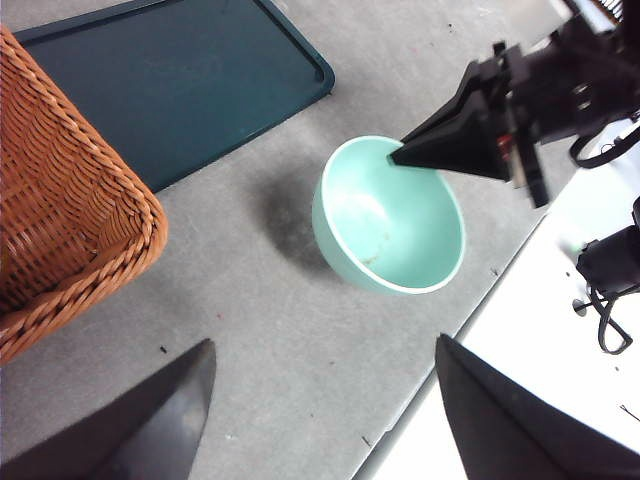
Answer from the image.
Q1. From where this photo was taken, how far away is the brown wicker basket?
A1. 30.2 centimetres.

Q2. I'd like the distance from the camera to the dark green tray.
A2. 39.0 centimetres.

